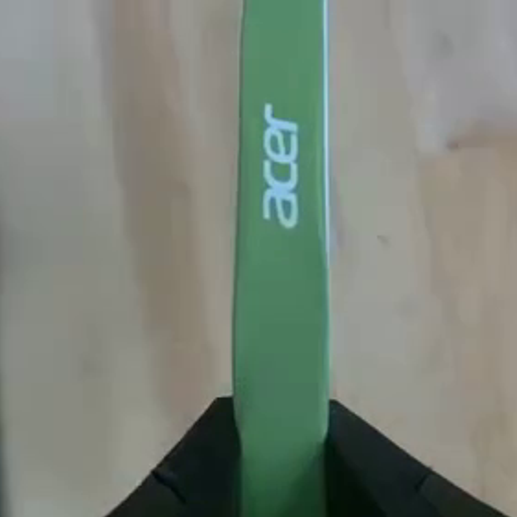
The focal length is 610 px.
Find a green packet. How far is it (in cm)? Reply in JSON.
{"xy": [280, 260], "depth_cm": 9.8}
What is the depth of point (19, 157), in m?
0.265
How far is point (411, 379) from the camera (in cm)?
22.2
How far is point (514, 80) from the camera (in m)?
0.229
